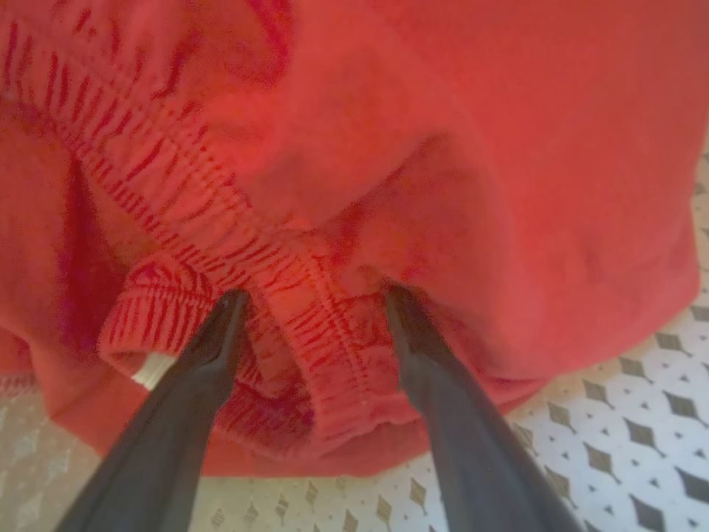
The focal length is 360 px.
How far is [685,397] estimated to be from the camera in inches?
4.25

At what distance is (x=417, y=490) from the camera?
4.98 inches

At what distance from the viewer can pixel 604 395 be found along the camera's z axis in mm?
119

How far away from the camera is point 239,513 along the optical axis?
14.7 cm

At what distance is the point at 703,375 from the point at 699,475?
0.027 meters

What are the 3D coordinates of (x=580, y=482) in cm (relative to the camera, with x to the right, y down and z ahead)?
(6.6, 6.4, 11.0)

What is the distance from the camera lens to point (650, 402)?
0.112m

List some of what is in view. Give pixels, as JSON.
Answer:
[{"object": "red clothing", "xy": [448, 148]}]

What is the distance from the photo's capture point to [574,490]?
0.110 metres

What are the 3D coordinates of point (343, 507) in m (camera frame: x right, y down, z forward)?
(-0.004, 0.089, 0.135)

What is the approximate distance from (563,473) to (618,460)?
0.015m

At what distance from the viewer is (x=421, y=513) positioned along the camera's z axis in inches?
4.76

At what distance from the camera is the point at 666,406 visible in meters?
0.109
